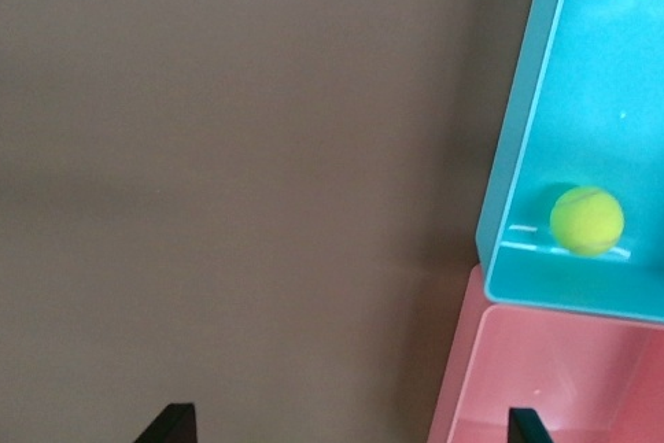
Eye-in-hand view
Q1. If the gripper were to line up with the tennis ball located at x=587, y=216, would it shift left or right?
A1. It's right for the tennis ball located at x=587, y=216.

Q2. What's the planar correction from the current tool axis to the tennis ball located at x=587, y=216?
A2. Move 19.1 centimetres right and 3.2 centimetres up.

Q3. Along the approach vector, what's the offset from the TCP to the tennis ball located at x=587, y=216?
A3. 31.8 centimetres or so.

